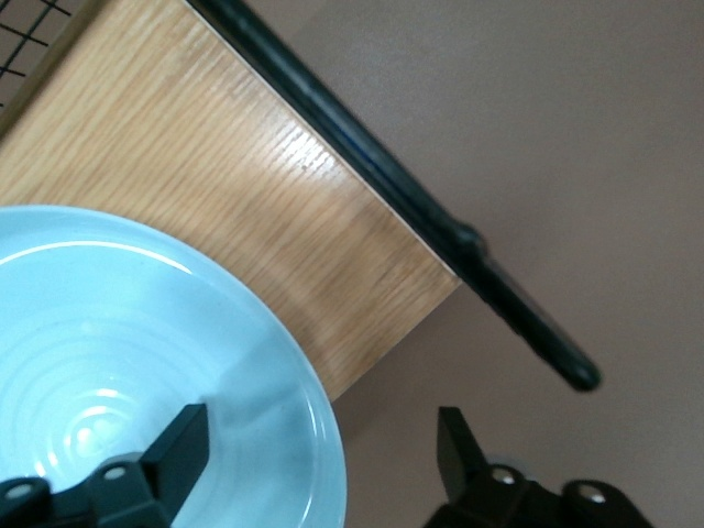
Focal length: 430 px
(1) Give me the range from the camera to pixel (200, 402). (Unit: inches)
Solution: 6.1
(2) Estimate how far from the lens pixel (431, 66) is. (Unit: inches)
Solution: 11.2
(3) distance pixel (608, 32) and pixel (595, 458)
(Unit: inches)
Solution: 12.0
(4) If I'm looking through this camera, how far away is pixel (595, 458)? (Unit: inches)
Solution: 12.8
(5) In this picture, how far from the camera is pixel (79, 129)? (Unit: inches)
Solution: 5.8
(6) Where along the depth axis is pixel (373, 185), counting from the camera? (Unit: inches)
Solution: 5.8
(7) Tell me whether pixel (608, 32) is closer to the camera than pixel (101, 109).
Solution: no
